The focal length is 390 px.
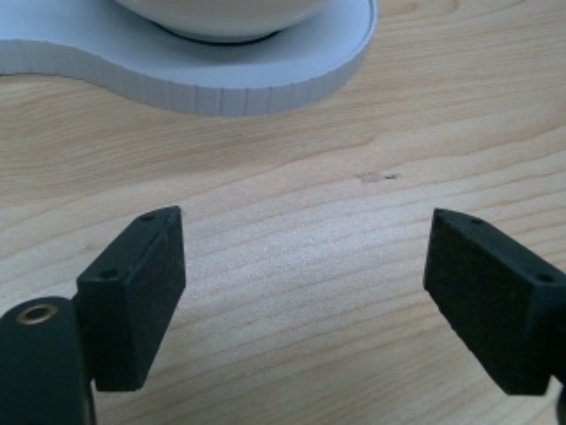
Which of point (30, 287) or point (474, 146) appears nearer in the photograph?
point (30, 287)

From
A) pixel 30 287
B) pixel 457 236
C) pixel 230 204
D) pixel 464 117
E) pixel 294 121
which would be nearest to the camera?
pixel 457 236

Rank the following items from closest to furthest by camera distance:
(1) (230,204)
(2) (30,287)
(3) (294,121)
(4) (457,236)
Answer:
(4) (457,236)
(2) (30,287)
(1) (230,204)
(3) (294,121)

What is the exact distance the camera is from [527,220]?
0.16 m

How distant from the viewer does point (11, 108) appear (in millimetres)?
144

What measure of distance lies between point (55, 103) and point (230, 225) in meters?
0.09

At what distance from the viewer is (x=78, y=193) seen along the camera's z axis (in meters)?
0.13

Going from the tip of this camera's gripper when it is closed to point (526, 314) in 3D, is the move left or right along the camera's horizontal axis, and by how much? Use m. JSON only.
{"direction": "right", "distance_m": 0.037}

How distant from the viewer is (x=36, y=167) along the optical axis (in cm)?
13.3

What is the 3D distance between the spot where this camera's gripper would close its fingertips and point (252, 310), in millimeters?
29

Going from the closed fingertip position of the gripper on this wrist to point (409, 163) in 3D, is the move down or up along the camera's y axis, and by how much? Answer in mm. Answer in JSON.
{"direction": "up", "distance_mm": 29}

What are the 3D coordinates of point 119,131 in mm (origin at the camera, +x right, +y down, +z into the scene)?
(-64, -32, 148)

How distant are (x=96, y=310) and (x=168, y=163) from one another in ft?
0.29

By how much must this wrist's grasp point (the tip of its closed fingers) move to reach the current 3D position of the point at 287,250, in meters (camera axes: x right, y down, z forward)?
(-0.004, 0.006, 0.021)

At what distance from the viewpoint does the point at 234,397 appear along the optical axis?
10.7cm

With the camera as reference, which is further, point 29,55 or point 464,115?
point 464,115

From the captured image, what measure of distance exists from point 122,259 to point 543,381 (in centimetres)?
8.0

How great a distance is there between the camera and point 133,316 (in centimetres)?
6.6

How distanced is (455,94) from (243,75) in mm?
113

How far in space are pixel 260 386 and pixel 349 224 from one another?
6.6cm

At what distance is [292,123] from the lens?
6.58 inches

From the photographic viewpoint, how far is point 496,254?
76mm

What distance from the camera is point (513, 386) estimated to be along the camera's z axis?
0.07 meters

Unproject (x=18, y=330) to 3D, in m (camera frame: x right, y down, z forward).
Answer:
(-0.041, 0.018, 0.058)

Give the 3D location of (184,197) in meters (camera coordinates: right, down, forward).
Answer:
(-0.036, -0.005, 0.138)

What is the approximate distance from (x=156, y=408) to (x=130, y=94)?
0.387ft

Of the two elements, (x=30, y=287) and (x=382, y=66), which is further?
(x=382, y=66)
